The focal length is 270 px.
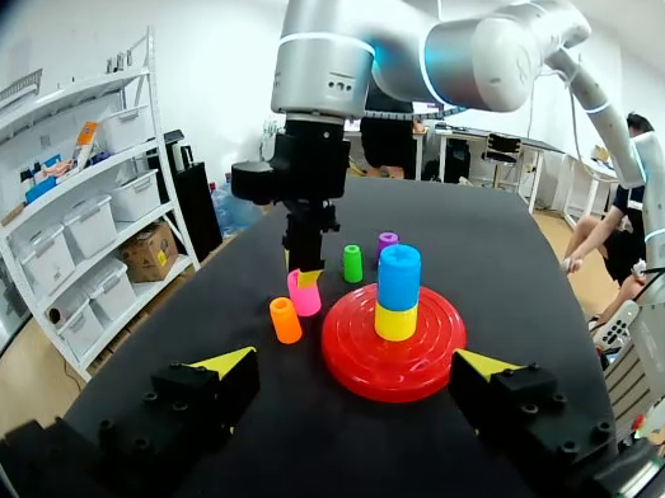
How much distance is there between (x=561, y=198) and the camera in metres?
1.954

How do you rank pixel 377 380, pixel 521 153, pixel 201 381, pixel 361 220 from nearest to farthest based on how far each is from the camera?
pixel 201 381 < pixel 377 380 < pixel 361 220 < pixel 521 153

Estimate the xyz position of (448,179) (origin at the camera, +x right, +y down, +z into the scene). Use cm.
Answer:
(102.6, -62.9, 218.5)

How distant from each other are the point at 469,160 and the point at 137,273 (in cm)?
269.7

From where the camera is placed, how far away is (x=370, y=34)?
19.4 centimetres

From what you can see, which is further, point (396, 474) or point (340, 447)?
point (340, 447)

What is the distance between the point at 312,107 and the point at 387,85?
0.109 m

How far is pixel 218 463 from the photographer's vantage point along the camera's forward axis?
17.9cm

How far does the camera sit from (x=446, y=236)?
0.509 m

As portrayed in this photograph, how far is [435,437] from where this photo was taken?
19.2 centimetres

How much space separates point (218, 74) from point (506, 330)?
2.572 metres

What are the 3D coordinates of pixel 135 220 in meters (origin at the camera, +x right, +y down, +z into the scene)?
(-1.090, -0.161, 1.178)

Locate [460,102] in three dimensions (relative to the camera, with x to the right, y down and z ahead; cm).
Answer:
(12.5, -14.8, 21.5)

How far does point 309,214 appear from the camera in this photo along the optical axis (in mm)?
268

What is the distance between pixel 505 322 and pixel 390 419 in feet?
0.687

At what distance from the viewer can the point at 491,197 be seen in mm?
696

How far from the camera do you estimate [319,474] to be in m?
0.174

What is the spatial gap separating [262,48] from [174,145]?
1630 mm

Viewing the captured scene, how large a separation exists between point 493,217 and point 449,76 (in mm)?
483

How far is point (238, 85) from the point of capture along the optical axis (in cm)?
209.0

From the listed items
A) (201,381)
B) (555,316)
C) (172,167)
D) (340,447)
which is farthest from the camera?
(172,167)

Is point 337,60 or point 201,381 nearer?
point 201,381

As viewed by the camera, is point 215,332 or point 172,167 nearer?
point 215,332
